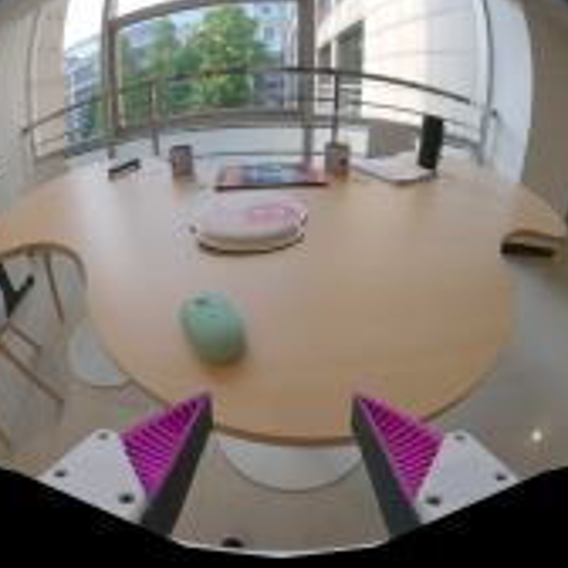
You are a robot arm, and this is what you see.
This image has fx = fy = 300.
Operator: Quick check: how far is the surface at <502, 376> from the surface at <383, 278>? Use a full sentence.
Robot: The segment joining the surface at <502, 376> and the surface at <383, 278> has a length of 48.7 inches.
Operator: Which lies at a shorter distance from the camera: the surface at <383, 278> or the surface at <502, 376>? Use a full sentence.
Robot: Weighing the surface at <383, 278> against the surface at <502, 376> for camera distance, the nearer is the surface at <383, 278>.
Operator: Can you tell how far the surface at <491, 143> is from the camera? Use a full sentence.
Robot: The camera sees the surface at <491, 143> at a depth of 72.2 inches.
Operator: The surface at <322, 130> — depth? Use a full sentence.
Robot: As far as I can tell, the surface at <322, 130> is 77.1 inches from the camera.
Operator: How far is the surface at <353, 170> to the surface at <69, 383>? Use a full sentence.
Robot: distance from the surface at <353, 170> to the surface at <69, 383> is roughly 57.9 inches
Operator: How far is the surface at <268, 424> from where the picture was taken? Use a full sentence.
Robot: The distance between the lens and the surface at <268, 424> is 9.5 inches.
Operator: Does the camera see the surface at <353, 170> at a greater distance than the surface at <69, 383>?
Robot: no
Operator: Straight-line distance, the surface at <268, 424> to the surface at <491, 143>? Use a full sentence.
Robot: The surface at <268, 424> and the surface at <491, 143> are 108.4 inches apart.
